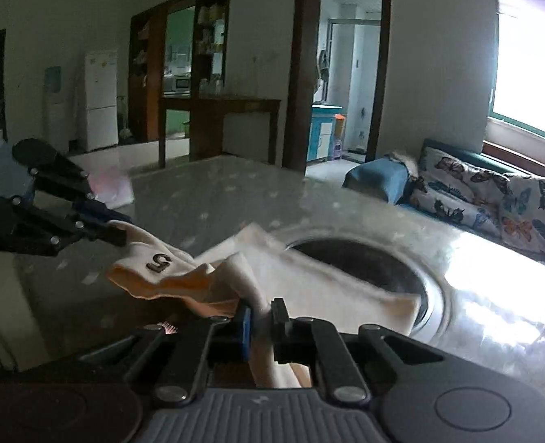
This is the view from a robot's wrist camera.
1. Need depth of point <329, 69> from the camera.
3985 mm.
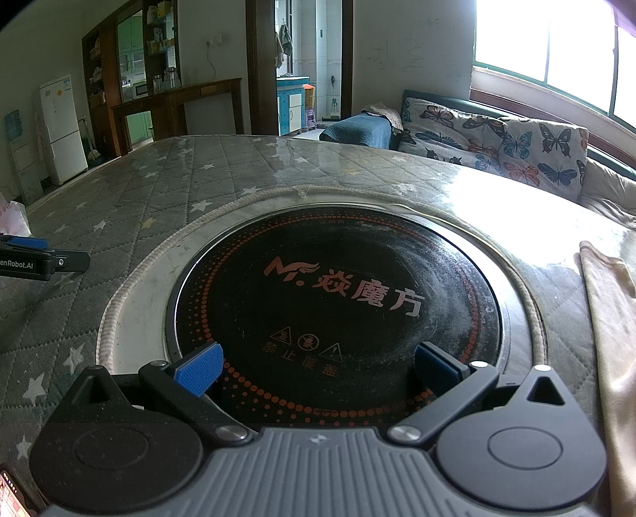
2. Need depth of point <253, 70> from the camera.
1886 mm.
